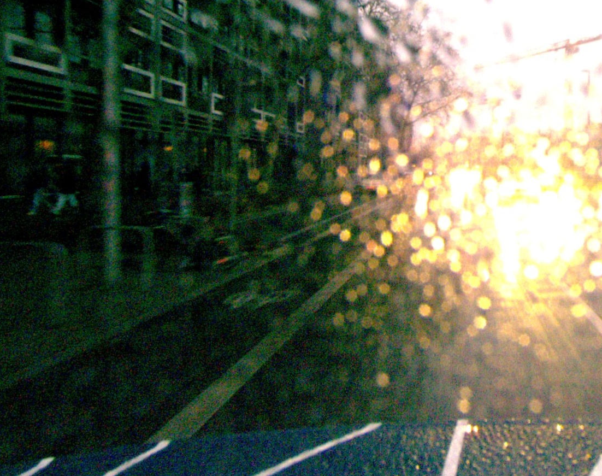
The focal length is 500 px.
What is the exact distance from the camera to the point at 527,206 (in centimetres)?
2109

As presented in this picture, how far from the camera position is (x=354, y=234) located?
1401 centimetres

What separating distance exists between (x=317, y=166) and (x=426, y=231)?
3234cm

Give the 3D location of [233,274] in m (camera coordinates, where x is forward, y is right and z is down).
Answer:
(9.08, -0.96, 0.56)

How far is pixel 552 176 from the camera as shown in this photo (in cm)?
3235

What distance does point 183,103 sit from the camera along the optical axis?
26.1m

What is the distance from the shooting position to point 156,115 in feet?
78.9

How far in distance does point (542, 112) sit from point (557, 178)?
2306 cm

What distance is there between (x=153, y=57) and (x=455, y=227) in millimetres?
18219

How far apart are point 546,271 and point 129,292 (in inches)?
245

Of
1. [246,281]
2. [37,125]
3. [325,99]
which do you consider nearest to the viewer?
[246,281]

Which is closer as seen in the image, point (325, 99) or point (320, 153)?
point (325, 99)

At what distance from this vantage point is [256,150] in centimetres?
3757

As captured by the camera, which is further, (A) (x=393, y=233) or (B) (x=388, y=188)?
(B) (x=388, y=188)

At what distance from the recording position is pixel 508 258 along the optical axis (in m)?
8.82

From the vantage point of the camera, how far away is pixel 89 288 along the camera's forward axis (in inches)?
344

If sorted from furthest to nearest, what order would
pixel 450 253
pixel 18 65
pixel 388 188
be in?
pixel 388 188, pixel 18 65, pixel 450 253

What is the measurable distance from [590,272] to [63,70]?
59.2 ft

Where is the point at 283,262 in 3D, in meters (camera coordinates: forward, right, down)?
(10.69, -0.23, 0.46)

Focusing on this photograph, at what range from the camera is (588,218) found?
14.3 metres

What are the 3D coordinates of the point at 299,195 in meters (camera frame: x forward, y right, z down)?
(25.75, 0.09, -2.10)

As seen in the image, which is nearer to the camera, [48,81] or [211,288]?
[211,288]

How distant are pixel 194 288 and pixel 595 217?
12.4 metres
